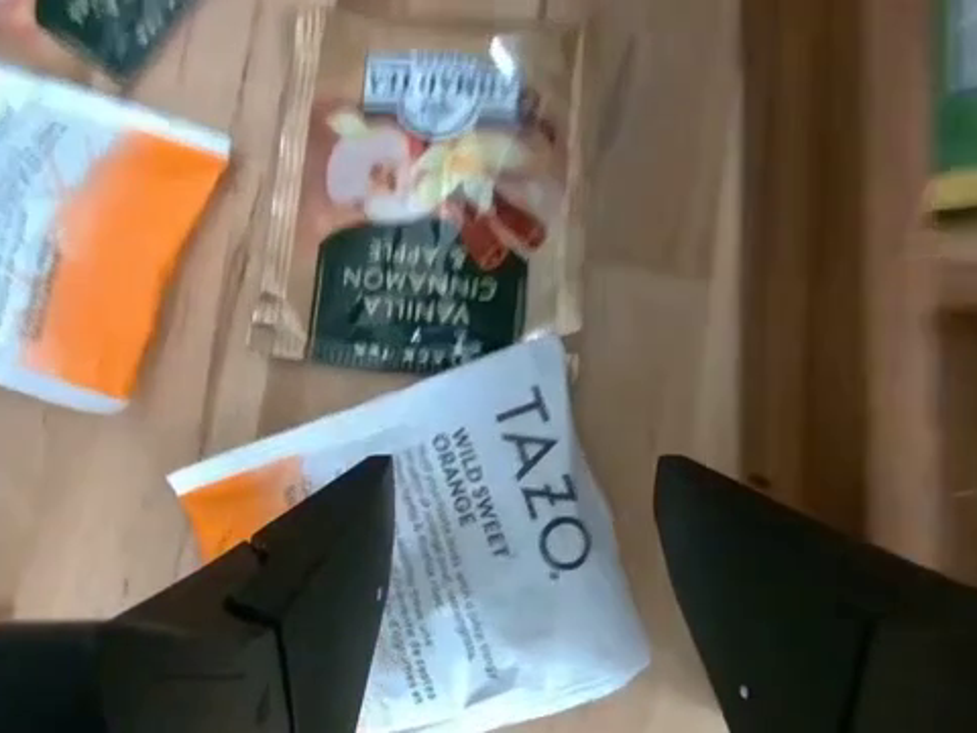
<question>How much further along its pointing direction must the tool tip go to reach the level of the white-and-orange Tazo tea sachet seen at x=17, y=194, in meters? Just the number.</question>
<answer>0.044</answer>
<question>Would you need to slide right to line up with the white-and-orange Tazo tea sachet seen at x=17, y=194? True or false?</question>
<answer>false</answer>
